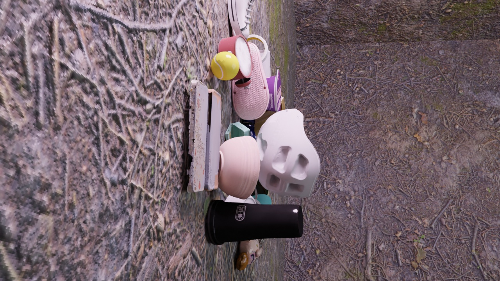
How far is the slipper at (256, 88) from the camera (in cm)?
102.7
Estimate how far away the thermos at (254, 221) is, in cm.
83.1
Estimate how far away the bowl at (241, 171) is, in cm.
83.6
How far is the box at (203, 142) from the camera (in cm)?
73.4
